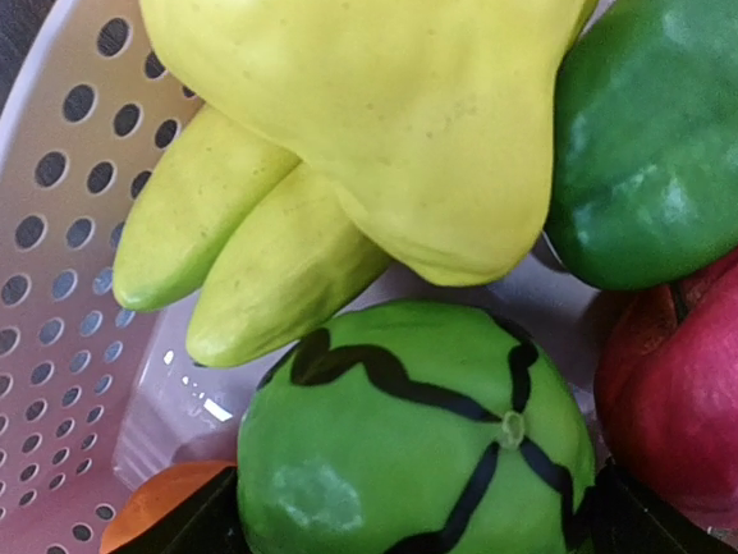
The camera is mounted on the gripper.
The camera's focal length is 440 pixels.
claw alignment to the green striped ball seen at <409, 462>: left 0 cm and up 3 cm
